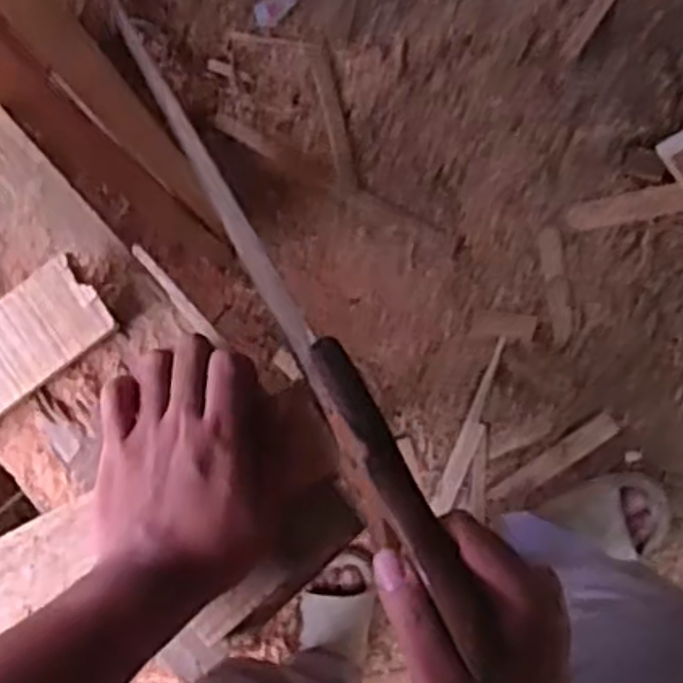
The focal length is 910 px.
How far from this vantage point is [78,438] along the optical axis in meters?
0.546

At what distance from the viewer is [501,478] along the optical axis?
48.91 inches

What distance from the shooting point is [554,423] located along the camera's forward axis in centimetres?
124.3

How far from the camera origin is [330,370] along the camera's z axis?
43.3 cm

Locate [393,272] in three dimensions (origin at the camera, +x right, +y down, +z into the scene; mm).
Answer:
(66, -91, 1256)

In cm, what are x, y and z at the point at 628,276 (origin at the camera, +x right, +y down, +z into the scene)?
(37.2, -8.1, 124.8)

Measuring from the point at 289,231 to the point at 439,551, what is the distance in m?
0.876

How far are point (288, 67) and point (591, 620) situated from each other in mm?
882

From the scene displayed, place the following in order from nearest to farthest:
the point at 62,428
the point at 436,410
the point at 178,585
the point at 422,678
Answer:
the point at 422,678
the point at 178,585
the point at 62,428
the point at 436,410

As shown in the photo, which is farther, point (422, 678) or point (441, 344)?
point (441, 344)

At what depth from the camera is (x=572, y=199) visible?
1259 millimetres

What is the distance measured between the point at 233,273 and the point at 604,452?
0.548 meters

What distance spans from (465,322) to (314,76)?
1.319 ft

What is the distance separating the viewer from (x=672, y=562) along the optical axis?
1224 mm

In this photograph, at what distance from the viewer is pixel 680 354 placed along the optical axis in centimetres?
124.2

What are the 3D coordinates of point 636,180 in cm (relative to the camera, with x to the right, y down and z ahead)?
(37.9, -20.6, 124.8)

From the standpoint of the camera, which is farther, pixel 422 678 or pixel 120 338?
pixel 120 338

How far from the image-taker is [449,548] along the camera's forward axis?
1.343 feet

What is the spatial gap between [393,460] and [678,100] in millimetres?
1012

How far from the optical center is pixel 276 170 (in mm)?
1275

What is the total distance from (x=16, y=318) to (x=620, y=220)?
0.907 m

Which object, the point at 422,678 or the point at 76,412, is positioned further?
the point at 76,412

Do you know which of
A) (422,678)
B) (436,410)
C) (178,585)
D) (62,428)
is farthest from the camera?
(436,410)
